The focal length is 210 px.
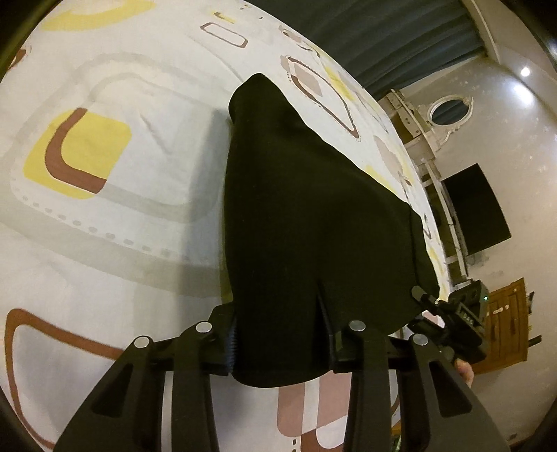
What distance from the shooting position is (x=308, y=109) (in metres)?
0.343

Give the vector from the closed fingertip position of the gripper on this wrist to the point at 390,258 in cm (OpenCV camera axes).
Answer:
(10.1, -1.1, 4.7)

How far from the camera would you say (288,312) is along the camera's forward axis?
88mm

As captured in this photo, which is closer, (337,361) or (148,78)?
(337,361)

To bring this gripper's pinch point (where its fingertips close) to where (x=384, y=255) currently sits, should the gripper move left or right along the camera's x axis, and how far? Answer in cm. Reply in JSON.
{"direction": "right", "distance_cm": 9.2}

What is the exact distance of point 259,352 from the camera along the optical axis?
0.267 feet

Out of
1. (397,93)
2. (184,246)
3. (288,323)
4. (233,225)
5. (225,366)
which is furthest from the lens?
(397,93)

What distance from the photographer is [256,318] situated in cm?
8.7

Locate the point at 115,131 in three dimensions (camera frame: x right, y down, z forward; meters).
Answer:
(-0.130, -0.079, 0.116)

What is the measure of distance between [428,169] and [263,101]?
7.722ft

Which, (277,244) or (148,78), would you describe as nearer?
(277,244)

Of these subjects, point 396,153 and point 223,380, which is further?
point 396,153

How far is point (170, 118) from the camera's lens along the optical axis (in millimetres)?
154

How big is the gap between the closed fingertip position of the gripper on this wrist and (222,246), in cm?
5.1

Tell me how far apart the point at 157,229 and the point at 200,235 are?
3.1cm

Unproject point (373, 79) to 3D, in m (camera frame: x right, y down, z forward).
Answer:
(1.311, -2.164, 2.232)

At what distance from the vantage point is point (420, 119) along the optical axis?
211.0 centimetres

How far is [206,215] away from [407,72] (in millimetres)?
3483

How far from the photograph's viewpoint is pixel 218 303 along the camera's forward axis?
13.1 centimetres

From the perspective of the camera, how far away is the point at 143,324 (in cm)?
9.6

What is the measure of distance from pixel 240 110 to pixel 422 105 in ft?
11.190

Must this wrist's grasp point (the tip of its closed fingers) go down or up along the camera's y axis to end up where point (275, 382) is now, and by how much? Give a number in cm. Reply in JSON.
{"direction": "down", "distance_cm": 3.4}

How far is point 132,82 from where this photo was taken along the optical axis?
0.134 m

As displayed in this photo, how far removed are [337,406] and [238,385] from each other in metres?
0.114

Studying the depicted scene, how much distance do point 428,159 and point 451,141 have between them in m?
0.498

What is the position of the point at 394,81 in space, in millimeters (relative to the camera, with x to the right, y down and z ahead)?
(1652, -2187, 2191)

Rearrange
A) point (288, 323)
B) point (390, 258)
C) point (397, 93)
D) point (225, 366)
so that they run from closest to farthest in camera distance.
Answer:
point (225, 366) → point (288, 323) → point (390, 258) → point (397, 93)
